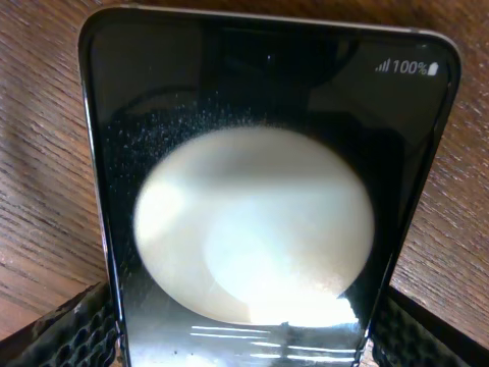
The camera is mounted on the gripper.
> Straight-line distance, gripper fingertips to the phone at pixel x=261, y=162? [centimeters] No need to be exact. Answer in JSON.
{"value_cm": 5}
